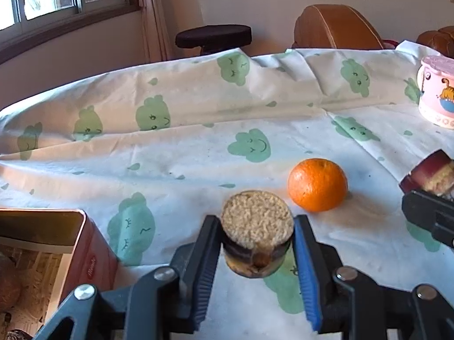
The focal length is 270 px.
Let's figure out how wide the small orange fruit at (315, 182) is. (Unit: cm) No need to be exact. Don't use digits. four centimetres
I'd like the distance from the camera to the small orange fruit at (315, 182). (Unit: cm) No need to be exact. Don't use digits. nineteen centimetres
